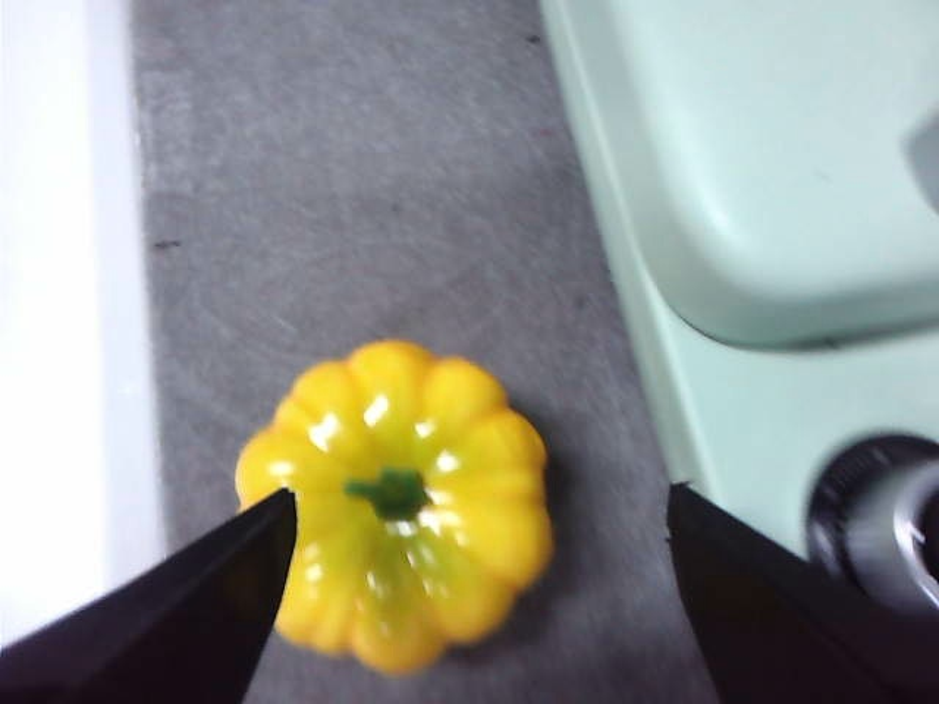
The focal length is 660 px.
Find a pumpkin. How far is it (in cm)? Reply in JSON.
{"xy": [393, 499], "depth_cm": 15.6}
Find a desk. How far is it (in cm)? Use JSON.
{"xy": [367, 191], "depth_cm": 23.9}
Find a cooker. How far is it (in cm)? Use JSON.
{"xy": [876, 521], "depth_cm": 13.9}
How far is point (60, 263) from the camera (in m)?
0.226
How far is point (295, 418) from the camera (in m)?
0.163
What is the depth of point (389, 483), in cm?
15.7
